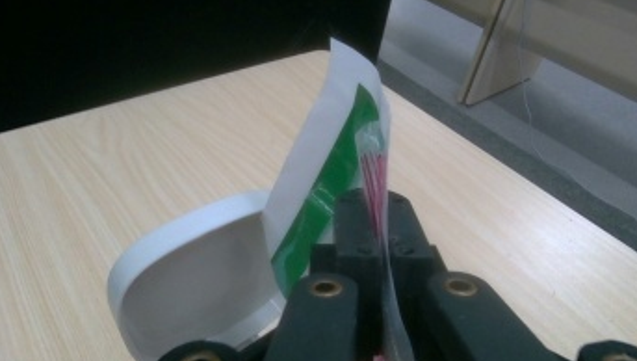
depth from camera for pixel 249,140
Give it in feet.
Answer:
1.5 feet
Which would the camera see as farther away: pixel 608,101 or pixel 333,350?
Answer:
pixel 608,101
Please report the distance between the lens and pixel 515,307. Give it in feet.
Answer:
1.1 feet
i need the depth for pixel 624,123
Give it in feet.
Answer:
6.3 feet
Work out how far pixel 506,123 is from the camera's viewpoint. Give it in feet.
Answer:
5.9 feet
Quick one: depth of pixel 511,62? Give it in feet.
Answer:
6.0 feet
